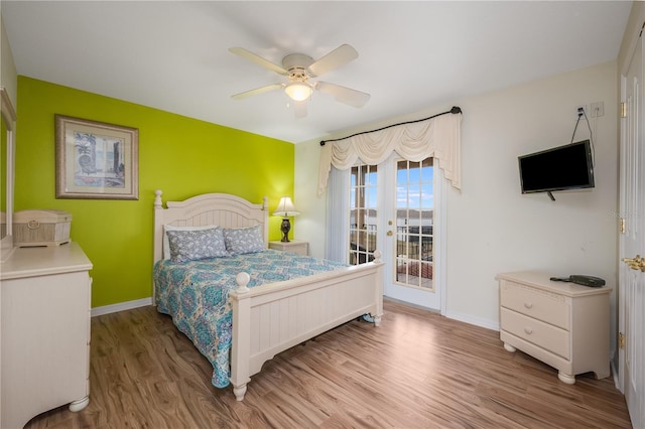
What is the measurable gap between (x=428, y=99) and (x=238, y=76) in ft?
6.62

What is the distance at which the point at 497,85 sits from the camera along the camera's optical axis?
9.02ft

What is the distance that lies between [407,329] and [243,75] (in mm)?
2937

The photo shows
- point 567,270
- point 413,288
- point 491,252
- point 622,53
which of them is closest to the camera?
point 622,53

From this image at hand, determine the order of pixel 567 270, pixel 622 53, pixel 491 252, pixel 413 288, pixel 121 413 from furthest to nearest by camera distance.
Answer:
pixel 413 288 → pixel 491 252 → pixel 567 270 → pixel 622 53 → pixel 121 413

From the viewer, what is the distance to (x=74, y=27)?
1.94m

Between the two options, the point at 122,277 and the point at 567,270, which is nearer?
the point at 567,270

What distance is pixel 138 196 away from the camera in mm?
3354

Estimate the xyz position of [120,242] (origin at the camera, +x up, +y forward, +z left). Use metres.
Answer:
(-0.32, 3.23, 2.33)

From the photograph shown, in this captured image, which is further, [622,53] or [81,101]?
[81,101]

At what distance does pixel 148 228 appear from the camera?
3.46 meters

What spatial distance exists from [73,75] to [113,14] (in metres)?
1.27

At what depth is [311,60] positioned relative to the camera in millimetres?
2254

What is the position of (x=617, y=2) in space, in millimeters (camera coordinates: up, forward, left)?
(1252, 1658, -1740)

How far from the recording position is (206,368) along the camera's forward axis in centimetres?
214

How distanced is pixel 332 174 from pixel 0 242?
140 inches

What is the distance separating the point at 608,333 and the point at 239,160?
14.4ft

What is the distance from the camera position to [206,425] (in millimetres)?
1588

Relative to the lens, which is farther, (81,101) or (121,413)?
(81,101)

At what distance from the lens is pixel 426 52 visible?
2.19m

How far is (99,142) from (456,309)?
4360 mm

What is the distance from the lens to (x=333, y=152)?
436 centimetres

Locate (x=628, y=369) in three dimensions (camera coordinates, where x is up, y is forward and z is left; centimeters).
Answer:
(-96, 175, -190)
